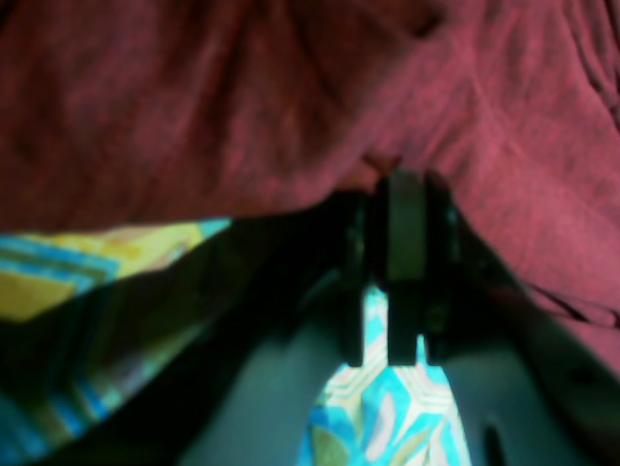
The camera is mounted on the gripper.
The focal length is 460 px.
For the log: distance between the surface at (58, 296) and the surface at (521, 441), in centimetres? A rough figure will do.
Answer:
8 centimetres.
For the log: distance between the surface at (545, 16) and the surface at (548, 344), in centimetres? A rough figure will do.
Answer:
13 centimetres.
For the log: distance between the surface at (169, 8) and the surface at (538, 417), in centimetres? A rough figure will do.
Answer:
9 centimetres.
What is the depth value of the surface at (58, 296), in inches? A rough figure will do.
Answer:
3 inches.
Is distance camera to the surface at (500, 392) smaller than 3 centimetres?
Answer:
No.
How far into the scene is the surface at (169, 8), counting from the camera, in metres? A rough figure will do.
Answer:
0.09 metres.
